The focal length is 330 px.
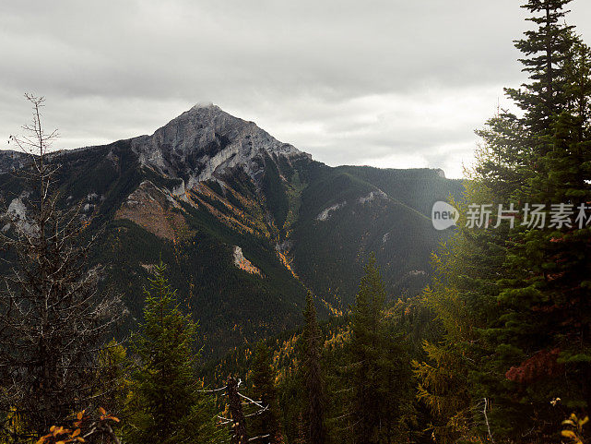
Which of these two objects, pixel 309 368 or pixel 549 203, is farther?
pixel 309 368

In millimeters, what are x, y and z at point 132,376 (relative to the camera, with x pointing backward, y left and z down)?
(-12993, 6627, 6210)

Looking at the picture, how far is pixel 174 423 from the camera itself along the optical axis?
41.0 feet

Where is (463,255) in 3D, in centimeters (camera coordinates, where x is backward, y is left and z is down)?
(-1332, -632, 125)

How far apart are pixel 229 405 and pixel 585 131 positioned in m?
9.52

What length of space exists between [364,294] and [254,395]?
1334 centimetres

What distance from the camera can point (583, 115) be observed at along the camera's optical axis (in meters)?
7.90

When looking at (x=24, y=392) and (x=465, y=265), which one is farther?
(x=465, y=265)

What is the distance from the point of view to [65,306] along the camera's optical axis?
32.6 feet

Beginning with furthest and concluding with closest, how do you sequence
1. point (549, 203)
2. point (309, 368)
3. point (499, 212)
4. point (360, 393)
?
point (309, 368)
point (360, 393)
point (499, 212)
point (549, 203)

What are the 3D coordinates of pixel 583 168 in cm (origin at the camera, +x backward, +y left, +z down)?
(-729, -580, -110)

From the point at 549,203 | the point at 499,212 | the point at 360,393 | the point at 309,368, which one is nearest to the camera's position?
the point at 549,203

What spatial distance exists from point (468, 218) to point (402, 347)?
9664 millimetres

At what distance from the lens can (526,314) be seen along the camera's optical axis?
824cm

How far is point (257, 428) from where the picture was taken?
2630 cm

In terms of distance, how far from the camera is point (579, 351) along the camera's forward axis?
7218mm

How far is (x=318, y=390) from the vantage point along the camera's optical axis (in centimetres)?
2626

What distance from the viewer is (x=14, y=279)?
842 cm

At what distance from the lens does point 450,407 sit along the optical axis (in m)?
13.7

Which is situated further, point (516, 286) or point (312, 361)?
point (312, 361)

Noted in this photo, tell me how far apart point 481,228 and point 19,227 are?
48.5 feet

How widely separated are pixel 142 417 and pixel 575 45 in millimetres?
19720

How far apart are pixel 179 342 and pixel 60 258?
20.6 ft
